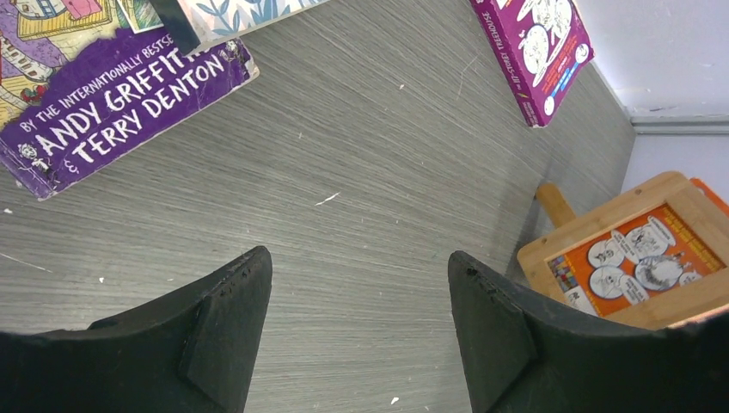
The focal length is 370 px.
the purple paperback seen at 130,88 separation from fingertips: 0.147 m
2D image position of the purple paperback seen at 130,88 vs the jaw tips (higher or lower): higher
